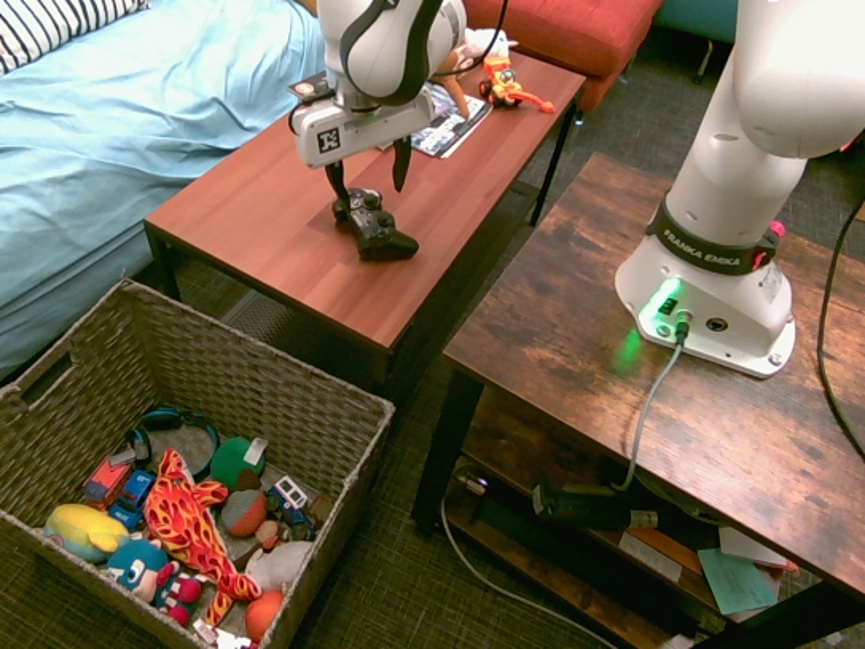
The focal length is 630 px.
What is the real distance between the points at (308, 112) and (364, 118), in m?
0.078
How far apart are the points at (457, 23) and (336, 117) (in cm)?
19.5
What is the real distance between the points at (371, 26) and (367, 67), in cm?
4.1
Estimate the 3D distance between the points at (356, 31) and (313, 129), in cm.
18.5
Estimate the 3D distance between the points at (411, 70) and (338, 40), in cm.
14.7
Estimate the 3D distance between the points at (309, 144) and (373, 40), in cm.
21.2
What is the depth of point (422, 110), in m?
0.869
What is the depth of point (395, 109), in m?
0.848
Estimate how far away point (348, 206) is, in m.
0.910
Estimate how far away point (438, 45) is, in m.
0.665
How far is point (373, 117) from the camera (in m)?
0.837
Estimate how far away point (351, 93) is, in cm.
77.9
